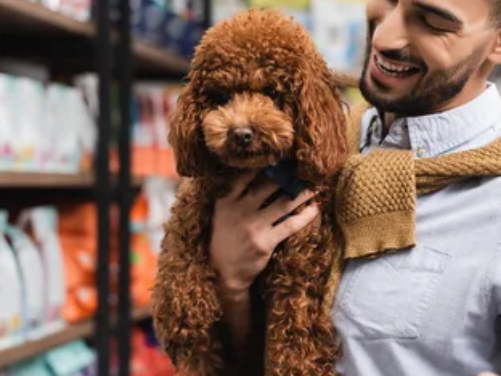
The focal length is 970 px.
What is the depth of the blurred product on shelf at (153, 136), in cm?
307.8
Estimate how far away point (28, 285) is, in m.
2.303
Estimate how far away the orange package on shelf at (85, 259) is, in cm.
262.3
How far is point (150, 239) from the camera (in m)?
2.984
